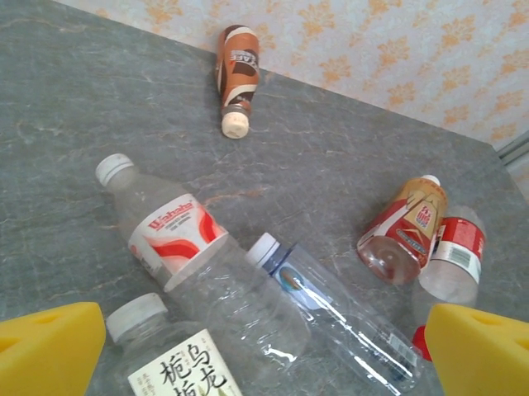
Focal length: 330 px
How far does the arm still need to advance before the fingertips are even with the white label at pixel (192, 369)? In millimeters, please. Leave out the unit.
72
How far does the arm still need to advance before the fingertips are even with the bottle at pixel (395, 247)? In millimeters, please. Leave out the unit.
221
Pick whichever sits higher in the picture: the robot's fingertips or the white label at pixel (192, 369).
The robot's fingertips.
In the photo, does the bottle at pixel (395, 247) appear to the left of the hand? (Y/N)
N.
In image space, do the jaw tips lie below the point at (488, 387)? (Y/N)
N.
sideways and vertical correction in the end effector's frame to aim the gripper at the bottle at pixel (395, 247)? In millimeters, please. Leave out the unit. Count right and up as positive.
[139, -125]
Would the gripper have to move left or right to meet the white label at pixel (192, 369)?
left
